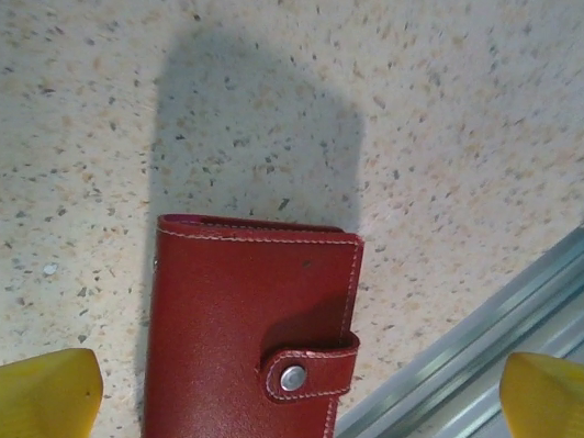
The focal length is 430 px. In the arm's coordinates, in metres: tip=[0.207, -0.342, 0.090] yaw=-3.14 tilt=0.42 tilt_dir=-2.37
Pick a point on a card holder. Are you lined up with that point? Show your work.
Card holder: at (244, 338)
Spot straight below the gripper: (250, 289)
Offset right in the image ~ -0.002 m
Offset up in the image ~ -0.018 m
Image right, in the arm's axes = (cos(yaw), sin(yaw)) = (cos(-3.14), sin(-3.14)) = (-1.000, -0.002)
Image up, in the arm's axes = (-sin(yaw), cos(yaw)) = (0.002, -1.000)
Move = offset right * image right + offset up * image up = -0.002 * (-1.000, -0.002) + (-0.018) * (0.002, -1.000) = (0.002, 0.018) m
Goal = tip + move = (0.207, -0.342) + (0.002, 0.018) = (0.209, -0.324) m
Distance to move = sqrt(0.002**2 + 0.018**2) = 0.018 m
Lined up (within 0.02 m)? 0.018 < 0.02, so yes
